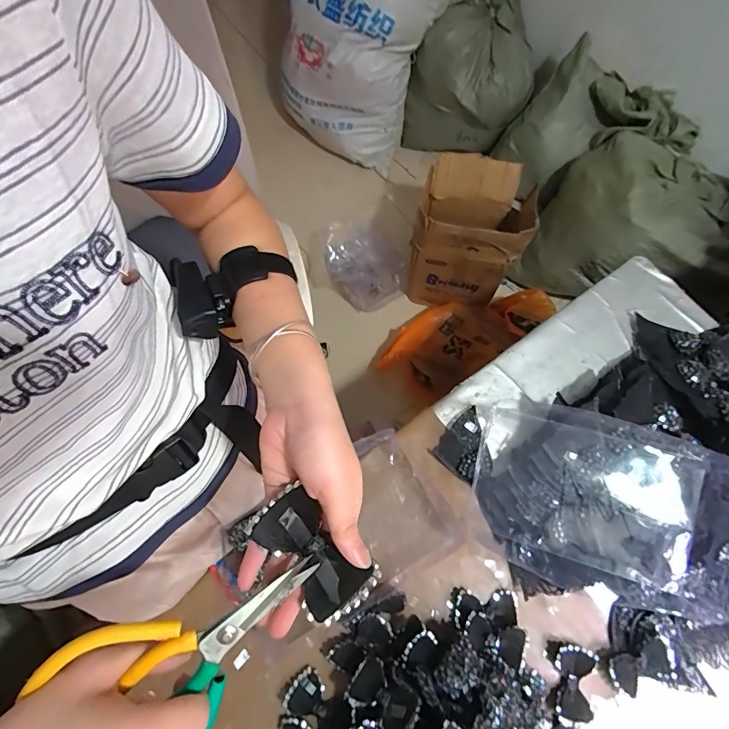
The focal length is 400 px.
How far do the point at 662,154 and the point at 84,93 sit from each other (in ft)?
5.345

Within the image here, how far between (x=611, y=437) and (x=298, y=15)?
166.6cm

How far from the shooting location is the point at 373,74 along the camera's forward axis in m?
1.399

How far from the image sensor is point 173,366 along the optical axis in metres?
0.345

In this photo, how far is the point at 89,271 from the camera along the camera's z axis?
214mm

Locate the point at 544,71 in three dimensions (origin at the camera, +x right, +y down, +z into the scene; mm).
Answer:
(689, -1124, 1530)

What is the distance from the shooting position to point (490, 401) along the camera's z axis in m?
0.684

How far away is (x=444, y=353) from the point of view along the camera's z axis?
1.311 m

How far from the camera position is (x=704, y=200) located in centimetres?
128.1

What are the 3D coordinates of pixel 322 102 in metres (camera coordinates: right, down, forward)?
(-0.160, -1.004, 1.532)

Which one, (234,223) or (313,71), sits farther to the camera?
(313,71)

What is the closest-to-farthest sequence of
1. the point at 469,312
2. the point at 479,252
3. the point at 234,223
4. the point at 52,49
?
the point at 52,49 < the point at 234,223 < the point at 479,252 < the point at 469,312

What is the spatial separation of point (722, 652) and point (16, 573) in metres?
0.835

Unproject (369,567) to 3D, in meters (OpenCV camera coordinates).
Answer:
(0.004, 0.140, 0.275)

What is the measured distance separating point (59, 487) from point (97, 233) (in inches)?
7.17

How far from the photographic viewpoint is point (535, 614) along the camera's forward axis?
0.583 m

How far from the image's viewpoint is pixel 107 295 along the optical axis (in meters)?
0.227

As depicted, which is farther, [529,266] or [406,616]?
[529,266]

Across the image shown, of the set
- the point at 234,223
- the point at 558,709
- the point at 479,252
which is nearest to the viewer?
the point at 234,223

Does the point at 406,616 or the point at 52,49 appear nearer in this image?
the point at 52,49

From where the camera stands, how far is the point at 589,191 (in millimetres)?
1221

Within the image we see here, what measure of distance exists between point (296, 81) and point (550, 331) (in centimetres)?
142.1

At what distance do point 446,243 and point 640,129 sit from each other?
723 mm
